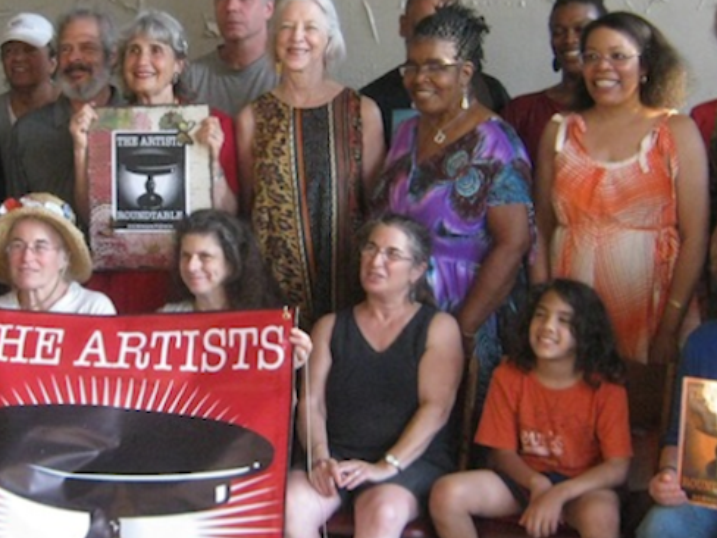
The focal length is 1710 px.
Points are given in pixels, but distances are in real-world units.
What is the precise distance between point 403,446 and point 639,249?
30.2 inches

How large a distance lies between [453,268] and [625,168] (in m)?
0.48

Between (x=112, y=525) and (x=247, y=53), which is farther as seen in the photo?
(x=247, y=53)

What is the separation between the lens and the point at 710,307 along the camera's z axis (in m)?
4.38

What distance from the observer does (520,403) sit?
13.6 ft

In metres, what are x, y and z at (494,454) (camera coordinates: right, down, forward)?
(0.32, 0.45, 4.15)

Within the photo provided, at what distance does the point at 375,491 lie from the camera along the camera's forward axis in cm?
400

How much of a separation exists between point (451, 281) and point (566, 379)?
1.33ft

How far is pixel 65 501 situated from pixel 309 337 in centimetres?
71

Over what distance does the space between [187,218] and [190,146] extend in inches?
8.3

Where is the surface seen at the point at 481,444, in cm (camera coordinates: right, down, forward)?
(30, 43, 420)

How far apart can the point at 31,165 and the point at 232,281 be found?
3.15 feet

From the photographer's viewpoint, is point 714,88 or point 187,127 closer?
point 187,127

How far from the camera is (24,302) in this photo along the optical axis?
4.31 metres

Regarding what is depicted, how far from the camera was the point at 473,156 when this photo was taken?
4.29 m

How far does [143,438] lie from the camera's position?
3.93 m

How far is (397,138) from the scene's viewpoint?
4.41 metres

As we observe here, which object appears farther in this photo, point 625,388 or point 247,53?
point 247,53

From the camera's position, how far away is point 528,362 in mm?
4155

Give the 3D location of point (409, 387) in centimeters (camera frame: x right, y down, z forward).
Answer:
(12, 28, 411)

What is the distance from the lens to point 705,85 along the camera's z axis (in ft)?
18.1
